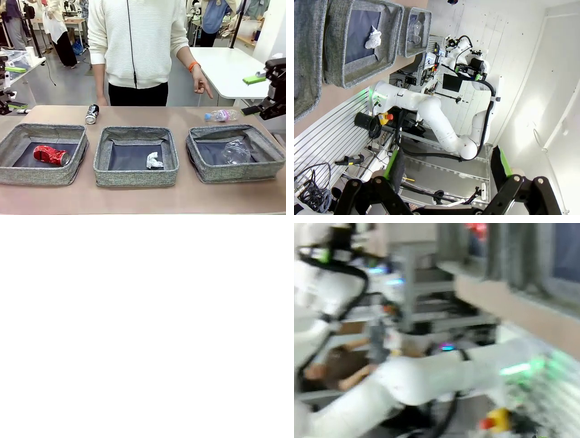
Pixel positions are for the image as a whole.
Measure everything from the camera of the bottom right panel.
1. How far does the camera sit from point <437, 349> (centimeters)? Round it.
About 267cm
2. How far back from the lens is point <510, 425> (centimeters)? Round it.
About 100cm
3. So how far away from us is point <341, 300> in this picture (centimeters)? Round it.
About 84cm
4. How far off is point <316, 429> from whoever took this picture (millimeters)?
About 755mm
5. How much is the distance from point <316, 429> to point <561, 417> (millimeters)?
About 606mm
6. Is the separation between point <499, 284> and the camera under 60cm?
No
